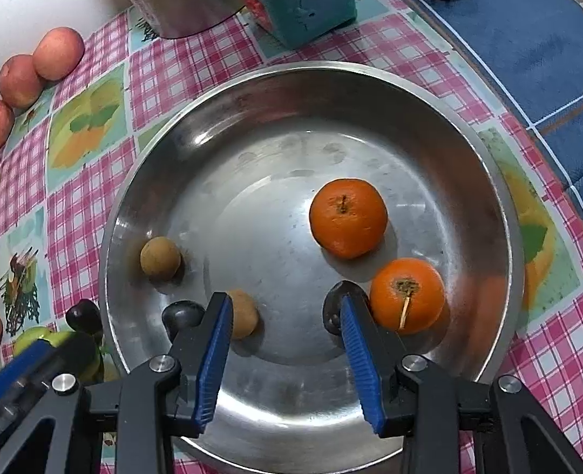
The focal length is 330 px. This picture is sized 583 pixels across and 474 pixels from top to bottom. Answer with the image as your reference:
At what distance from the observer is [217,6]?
0.244 m

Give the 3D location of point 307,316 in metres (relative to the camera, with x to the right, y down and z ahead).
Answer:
(0.009, 0.043, 0.176)

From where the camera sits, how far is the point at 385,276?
146 mm

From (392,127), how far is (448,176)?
4.3cm

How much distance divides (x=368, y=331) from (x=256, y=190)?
5.10 inches

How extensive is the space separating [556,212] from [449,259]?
7.9 centimetres

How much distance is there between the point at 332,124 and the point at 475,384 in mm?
165

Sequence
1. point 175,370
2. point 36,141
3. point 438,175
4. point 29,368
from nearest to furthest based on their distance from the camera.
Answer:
point 175,370 < point 29,368 < point 438,175 < point 36,141

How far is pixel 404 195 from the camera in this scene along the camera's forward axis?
177 millimetres

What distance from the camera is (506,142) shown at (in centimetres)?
16.9

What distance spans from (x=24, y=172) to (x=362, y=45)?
0.373 metres

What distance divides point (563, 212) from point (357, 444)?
0.173m

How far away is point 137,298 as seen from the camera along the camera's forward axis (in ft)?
0.618

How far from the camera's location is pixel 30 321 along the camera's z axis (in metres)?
0.229

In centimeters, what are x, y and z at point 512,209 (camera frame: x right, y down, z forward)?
(10.4, -1.1, 13.0)

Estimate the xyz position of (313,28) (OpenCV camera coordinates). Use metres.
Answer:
(0.017, -0.154, 0.210)

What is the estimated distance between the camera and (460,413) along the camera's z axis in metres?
0.067

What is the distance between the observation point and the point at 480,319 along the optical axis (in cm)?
13.6

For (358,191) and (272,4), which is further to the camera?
(272,4)

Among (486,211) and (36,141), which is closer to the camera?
(486,211)

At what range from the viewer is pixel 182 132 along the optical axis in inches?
7.72

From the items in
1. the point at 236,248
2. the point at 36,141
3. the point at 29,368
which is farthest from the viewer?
the point at 36,141

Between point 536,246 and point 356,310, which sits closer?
point 356,310
